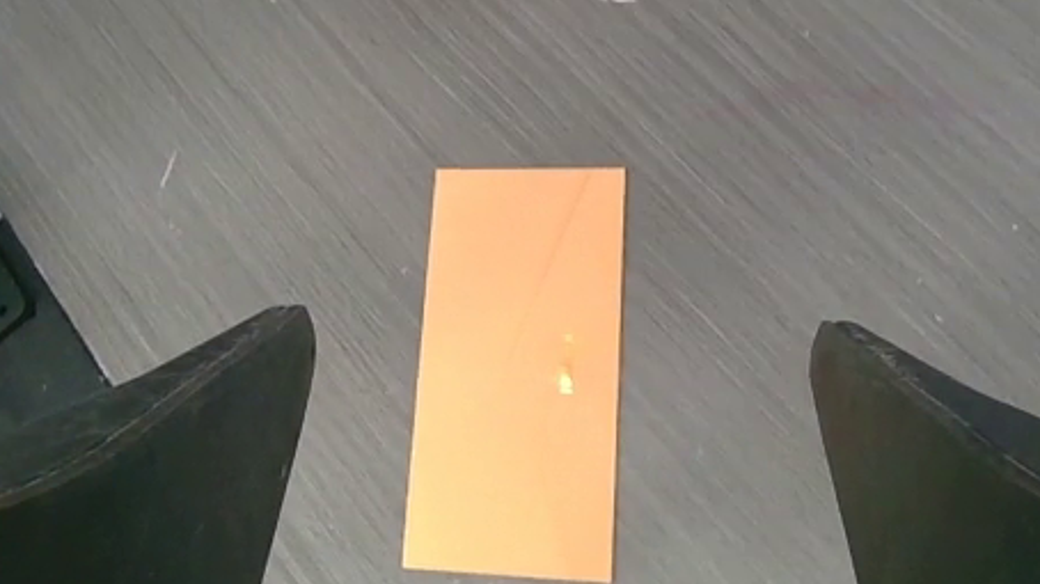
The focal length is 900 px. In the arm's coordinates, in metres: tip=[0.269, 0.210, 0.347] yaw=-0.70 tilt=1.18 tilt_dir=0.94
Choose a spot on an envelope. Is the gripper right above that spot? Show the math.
Envelope: at (511, 470)
Spot straight below the gripper: (658, 455)
Gap right in the image ≈ -0.077 m
Gap up in the image ≈ -0.008 m
Image right, in the arm's axes = (cos(yaw), sin(yaw)) = (cos(-0.70), sin(-0.70)) = (0.765, -0.644)
Image up, in the arm's axes = (-sin(yaw), cos(yaw)) = (0.644, 0.765)
Move = gap right · image right + gap up · image up = -0.077 · (0.765, -0.644) + (-0.008) · (0.644, 0.765) = (-0.064, 0.043) m
New position = tip + move = (0.269, 0.210) + (-0.064, 0.043) = (0.205, 0.253) m
Distance to move = √((-0.064)² + 0.043²) = 0.077 m
Lined up (within 0.02 m)? 0.077 ≥ 0.02, so no
